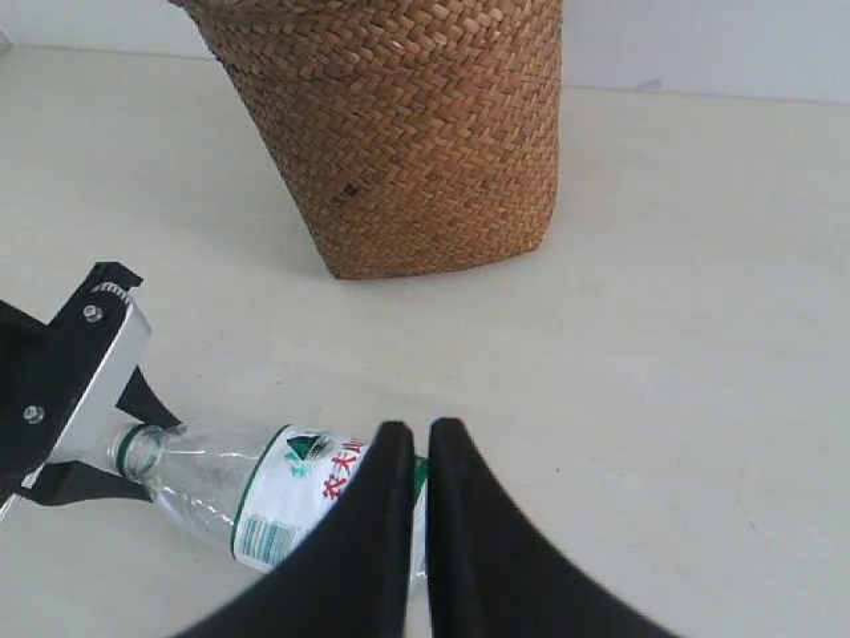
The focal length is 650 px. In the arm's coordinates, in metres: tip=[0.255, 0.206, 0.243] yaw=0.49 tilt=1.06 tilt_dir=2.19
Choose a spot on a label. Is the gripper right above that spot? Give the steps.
Label: at (292, 485)
Spot straight below the gripper: below the image
Offset right in the image ≈ -0.108 m
Offset up in the image ≈ 0.086 m
Image right, in the arm's axes = (cos(yaw), sin(yaw)) = (cos(0.49), sin(0.49)) = (0.882, 0.471)
Image up, in the arm's axes = (-sin(yaw), cos(yaw)) = (-0.471, 0.882)
Move = offset right · image right + offset up · image up = -0.108 · (0.882, 0.471) + 0.086 · (-0.471, 0.882) = (-0.136, 0.025) m
New position = tip + move = (0.255, 0.206) + (-0.136, 0.025) = (0.119, 0.231) m
Length of the move = √((-0.136)² + 0.025²) = 0.138 m
Lined up (within 0.02 m)? 0.138 ≥ 0.02, so no
